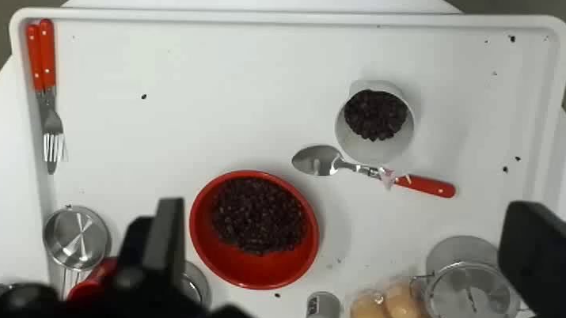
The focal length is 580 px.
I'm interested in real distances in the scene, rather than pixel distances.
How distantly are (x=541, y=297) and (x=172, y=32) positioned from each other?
2.075 feet

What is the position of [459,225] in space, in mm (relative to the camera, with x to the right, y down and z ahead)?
(215, 81, 737)

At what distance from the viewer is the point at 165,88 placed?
744 millimetres

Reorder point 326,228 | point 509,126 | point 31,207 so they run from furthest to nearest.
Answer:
point 31,207 → point 326,228 → point 509,126

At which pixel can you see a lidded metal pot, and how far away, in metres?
(472, 299), 0.689 metres

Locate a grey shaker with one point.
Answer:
(323, 315)

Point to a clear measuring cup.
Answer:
(375, 147)

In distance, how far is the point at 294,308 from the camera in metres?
0.83

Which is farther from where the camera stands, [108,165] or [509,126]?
[108,165]

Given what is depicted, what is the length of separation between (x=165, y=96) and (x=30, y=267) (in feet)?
1.29

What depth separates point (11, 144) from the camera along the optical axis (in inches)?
32.64

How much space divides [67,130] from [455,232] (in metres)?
0.53

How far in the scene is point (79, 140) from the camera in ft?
2.61

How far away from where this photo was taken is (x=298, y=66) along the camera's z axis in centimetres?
70.2

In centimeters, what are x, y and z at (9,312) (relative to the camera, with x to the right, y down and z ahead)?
(-4.7, 2.7, 9.7)

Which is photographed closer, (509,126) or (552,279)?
(552,279)

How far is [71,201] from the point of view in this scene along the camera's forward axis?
2.742 ft

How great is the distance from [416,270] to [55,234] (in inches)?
20.62

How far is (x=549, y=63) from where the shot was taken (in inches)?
25.46

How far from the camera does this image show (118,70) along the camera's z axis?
0.75 meters
